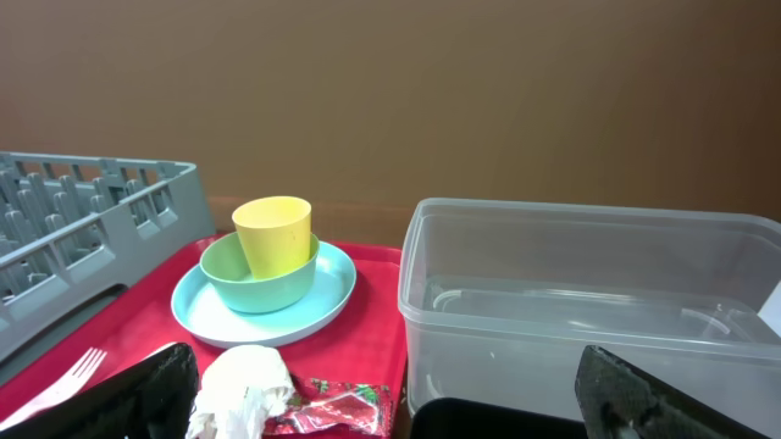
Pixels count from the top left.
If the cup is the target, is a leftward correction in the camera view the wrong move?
no
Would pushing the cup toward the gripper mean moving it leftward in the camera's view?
no
